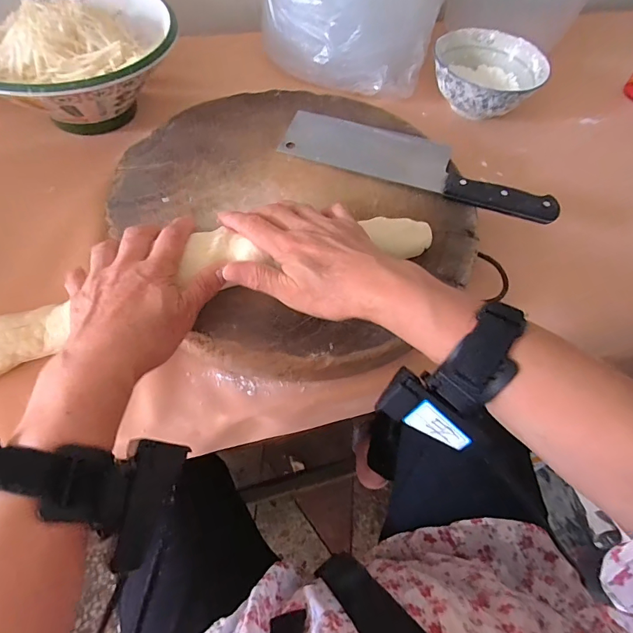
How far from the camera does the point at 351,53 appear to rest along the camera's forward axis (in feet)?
1.72

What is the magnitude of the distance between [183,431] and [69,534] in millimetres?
131

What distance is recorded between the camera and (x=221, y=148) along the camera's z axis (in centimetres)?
44.0

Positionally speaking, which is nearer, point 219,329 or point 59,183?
point 219,329

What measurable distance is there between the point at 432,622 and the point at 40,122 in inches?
24.58

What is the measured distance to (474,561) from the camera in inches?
15.08

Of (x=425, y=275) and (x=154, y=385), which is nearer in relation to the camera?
(x=425, y=275)

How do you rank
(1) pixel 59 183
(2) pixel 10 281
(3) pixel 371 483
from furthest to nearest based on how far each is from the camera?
(3) pixel 371 483
(1) pixel 59 183
(2) pixel 10 281

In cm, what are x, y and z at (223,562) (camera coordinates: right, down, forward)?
(-9.9, 26.2, 43.4)

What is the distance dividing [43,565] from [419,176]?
425mm

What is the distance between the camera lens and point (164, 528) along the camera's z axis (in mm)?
401

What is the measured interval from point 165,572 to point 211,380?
7.84 inches

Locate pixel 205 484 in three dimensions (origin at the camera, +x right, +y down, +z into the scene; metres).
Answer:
(-0.127, 0.192, 0.465)

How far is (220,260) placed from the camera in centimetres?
31.6

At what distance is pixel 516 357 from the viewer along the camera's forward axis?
23.9cm

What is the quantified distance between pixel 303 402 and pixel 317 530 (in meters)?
0.71

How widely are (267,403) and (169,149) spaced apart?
28.6 centimetres

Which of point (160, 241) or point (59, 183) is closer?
point (160, 241)

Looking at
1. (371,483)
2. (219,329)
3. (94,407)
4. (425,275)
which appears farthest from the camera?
(371,483)

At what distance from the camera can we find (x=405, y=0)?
510mm

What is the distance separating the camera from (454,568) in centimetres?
35.0

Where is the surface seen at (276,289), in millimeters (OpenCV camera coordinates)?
(-29, -20, 294)

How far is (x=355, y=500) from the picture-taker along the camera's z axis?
96.7 cm
